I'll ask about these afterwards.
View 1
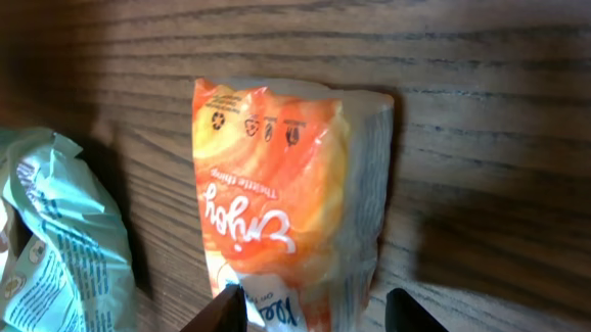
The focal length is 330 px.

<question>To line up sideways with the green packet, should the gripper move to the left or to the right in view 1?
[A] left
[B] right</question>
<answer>A</answer>
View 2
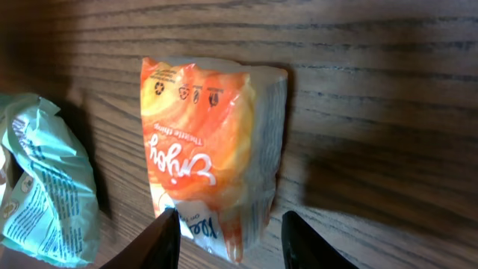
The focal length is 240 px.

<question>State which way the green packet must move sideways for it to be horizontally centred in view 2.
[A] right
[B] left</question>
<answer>A</answer>
